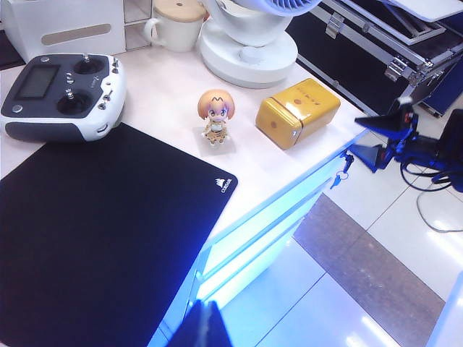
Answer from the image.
Question: how wide would u say the yellow box is
Answer in cm.
Answer: It measures about 9.3 cm.

Question: Give an estimate of the distance between the yellow box near (297,113) and the remote controller near (61,95). Answer in cm.
Answer: Straight line: 35.9 cm.

Question: Estimate the physical length of the yellow box from the picture. Answer in cm.
Answer: close to 15.0 cm

Question: How far off is the small figurine near (215,116) from the mug near (174,22)? Answer in cm.
Answer: Estimated: 26.3 cm.

